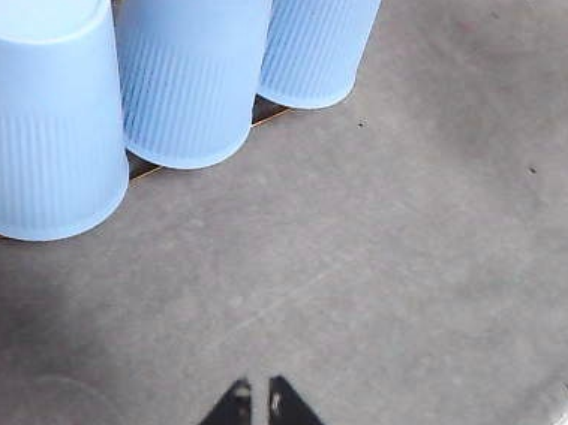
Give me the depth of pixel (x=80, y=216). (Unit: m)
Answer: The depth is 0.307 metres.
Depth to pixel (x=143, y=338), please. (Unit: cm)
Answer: Roughly 34.1 centimetres from the viewpoint.
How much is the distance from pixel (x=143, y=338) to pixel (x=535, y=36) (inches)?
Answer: Looks like 16.0 inches.
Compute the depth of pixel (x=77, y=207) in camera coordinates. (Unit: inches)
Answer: It's 11.8 inches away.
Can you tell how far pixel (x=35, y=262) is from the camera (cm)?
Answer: It's roughly 34.5 centimetres from the lens.
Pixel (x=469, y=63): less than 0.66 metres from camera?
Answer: Yes.
